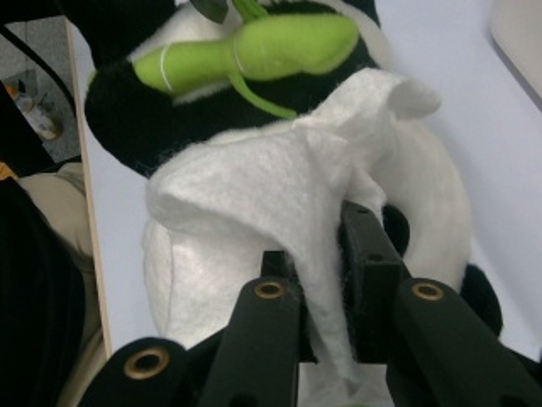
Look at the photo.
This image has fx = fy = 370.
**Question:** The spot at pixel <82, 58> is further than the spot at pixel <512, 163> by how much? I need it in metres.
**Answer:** 0.110

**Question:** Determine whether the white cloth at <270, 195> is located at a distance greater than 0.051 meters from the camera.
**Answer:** Yes

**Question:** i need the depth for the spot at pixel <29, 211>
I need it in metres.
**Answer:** 0.353

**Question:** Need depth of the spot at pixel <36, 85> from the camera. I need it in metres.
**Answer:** 1.329

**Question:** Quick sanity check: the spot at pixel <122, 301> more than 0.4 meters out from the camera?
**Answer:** No

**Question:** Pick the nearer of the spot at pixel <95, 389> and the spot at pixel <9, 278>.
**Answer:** spot at pixel <95, 389>

